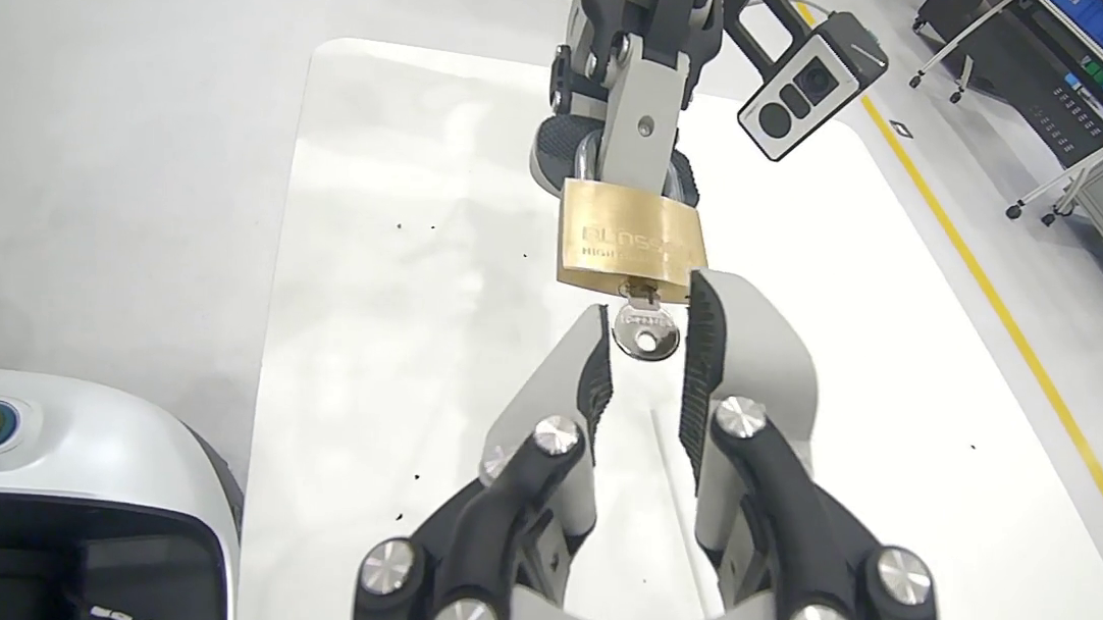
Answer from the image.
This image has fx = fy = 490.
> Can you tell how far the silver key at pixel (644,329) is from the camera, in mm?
146 mm.
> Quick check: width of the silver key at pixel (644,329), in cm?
1.8 cm.
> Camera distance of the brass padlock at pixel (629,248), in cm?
14.6 cm.
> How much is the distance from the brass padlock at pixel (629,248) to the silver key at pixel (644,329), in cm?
2.5 cm.
